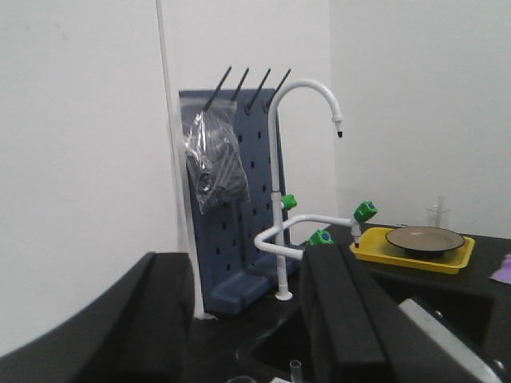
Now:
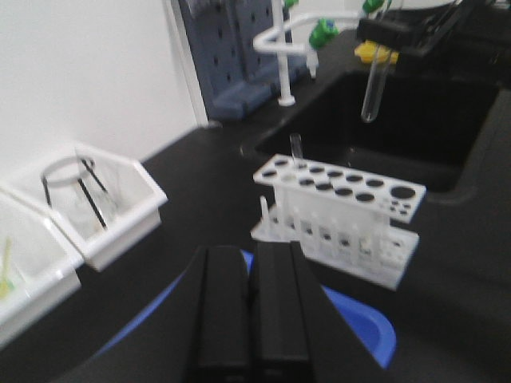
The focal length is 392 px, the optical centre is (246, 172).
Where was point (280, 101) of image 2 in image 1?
[278, 296]
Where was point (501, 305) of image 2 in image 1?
out of view
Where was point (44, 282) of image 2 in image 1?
out of view
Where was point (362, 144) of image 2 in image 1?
hidden
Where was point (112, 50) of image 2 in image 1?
[122, 243]
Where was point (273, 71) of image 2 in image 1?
[271, 263]
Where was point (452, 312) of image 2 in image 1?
out of view
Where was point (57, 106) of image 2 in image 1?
[57, 298]
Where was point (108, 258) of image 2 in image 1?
out of view
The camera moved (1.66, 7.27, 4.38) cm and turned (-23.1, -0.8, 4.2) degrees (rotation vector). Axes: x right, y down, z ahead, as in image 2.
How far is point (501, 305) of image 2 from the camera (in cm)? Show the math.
In image 1: out of view, so can't triangulate
Depth by eye ≈ 45.2 cm
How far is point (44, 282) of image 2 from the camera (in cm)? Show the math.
In image 1: out of view, so can't triangulate
Depth by eye ≈ 51.3 cm
